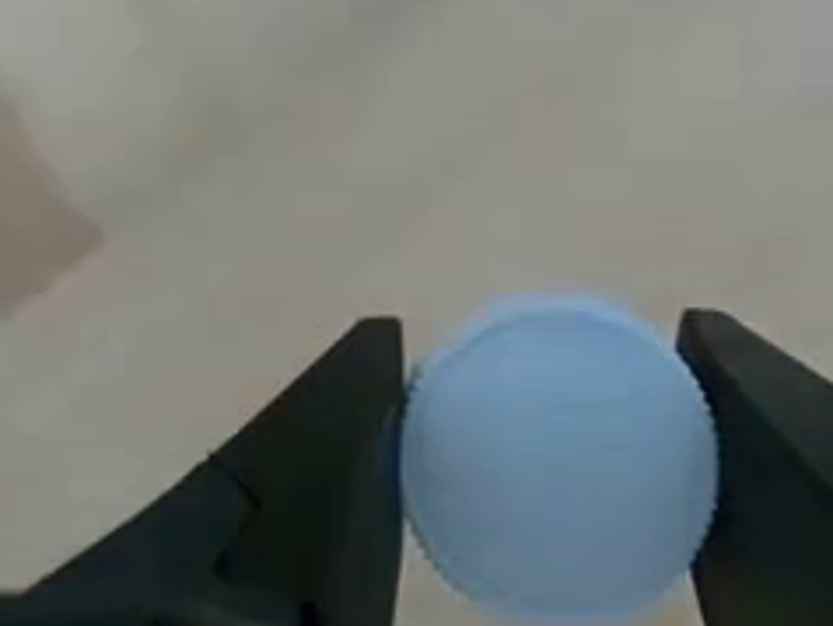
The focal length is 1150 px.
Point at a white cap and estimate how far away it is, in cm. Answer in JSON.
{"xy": [558, 435], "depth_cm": 9.5}
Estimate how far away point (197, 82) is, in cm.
28.2
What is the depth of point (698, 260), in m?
0.23
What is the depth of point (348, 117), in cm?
23.4
